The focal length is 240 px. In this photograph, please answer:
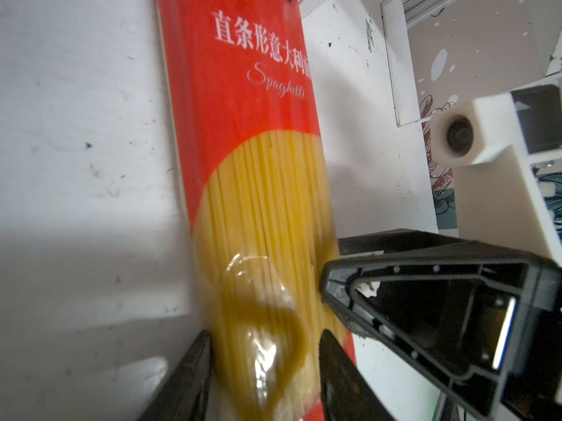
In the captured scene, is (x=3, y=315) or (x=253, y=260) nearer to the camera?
(x=3, y=315)

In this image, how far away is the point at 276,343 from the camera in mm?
95

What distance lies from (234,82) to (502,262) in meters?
0.13

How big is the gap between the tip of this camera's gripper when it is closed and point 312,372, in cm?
2.8

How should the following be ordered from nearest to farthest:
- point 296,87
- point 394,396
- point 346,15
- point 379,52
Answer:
point 296,87
point 394,396
point 346,15
point 379,52

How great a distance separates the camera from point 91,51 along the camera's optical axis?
0.07 meters

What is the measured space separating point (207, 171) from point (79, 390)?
7.3 centimetres

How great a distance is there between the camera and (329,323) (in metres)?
0.12

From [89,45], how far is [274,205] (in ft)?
0.28

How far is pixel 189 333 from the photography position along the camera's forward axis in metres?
0.09

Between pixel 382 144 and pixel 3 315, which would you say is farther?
pixel 382 144

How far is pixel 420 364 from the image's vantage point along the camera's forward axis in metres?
0.11

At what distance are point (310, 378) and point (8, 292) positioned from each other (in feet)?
0.35

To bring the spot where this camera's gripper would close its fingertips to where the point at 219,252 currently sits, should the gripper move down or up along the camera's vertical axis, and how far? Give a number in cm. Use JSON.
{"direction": "up", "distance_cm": 3.4}

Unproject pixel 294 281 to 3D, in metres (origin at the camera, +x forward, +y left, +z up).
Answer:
(0.103, -0.005, -0.028)

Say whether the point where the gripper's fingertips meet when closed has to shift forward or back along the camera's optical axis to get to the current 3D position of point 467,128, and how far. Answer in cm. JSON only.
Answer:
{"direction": "forward", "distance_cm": 4.2}

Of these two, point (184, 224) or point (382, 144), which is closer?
point (184, 224)

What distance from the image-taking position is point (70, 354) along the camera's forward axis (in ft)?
0.21

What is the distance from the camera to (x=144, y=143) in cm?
8.6

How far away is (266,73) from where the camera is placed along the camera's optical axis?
0.339 ft

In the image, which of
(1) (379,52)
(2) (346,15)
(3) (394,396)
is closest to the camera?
(3) (394,396)

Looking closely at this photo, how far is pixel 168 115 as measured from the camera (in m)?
0.10

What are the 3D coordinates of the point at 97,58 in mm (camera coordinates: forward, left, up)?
(76, 63, 49)

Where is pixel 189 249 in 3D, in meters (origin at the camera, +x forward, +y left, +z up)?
(0.096, 0.038, -0.015)

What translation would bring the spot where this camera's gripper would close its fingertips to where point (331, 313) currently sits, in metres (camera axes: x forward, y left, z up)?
(0.025, -0.032, 0.002)

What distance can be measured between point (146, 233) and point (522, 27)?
2.480 ft

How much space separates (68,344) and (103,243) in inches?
1.09
